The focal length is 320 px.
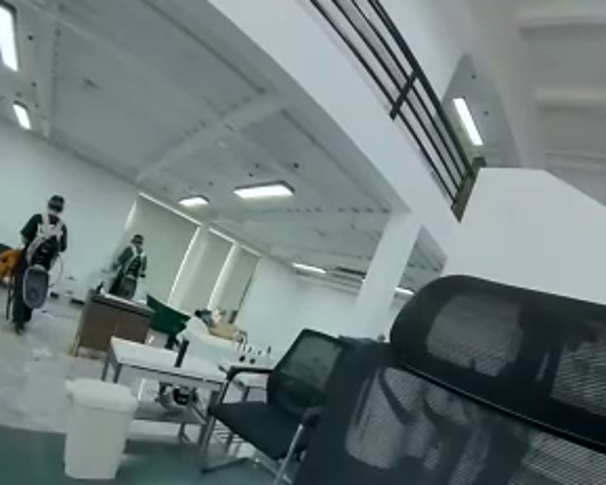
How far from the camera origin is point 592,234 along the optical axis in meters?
2.385

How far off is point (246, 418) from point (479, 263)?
280.6 centimetres

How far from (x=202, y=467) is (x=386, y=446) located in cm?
157.1

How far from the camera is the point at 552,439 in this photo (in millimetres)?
229

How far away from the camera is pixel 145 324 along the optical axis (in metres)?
3.625

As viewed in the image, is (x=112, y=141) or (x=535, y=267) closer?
(x=535, y=267)

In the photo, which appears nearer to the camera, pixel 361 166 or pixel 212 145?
pixel 361 166

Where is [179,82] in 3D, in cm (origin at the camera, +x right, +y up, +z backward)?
(-112.0, 146.7, -293.8)

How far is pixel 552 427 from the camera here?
23.2cm

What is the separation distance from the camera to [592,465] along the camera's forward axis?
0.184 meters

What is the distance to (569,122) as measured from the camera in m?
4.430

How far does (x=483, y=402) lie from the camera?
0.306 metres

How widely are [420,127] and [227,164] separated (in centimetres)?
237.7

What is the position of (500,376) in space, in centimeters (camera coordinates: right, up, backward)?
(23.1, -14.7, -30.1)

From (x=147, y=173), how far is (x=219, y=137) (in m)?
2.368

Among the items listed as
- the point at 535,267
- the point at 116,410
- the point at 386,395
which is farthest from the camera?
the point at 535,267

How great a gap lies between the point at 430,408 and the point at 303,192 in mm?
3925

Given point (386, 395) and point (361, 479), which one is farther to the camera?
point (386, 395)

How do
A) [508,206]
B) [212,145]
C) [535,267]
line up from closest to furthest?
[535,267] < [508,206] < [212,145]

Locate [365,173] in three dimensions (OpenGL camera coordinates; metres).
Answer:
(0.503, 0.586, -2.703)

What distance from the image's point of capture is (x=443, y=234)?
328.9cm

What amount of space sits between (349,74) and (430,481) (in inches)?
97.30

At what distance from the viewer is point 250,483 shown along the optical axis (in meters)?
1.427
